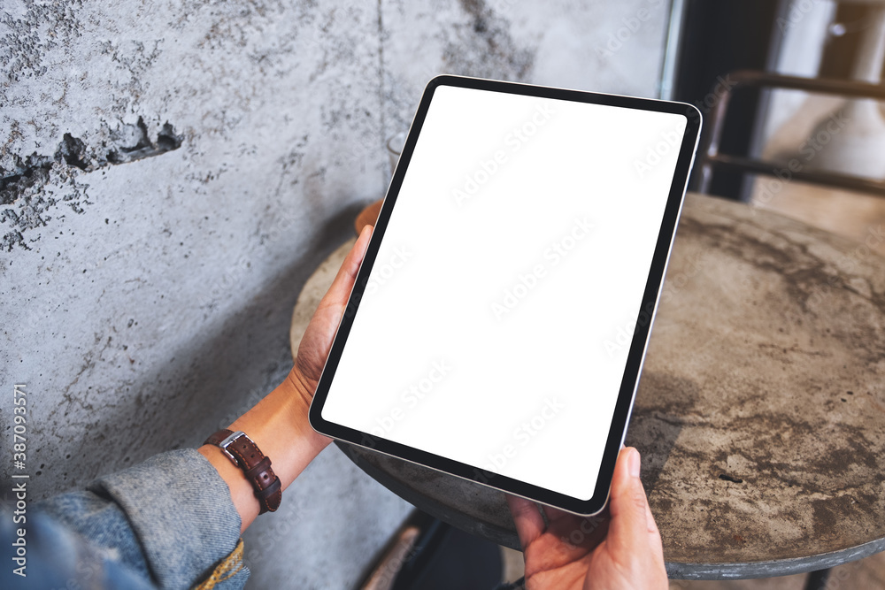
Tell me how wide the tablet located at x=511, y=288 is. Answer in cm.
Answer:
17.5 cm.
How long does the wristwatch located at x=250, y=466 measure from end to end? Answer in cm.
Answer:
6.2 cm.
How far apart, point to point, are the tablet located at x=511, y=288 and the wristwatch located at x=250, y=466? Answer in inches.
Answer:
7.9 in.
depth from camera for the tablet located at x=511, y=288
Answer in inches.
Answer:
15.8 in.
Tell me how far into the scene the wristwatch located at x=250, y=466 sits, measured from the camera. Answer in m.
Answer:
0.429 m.
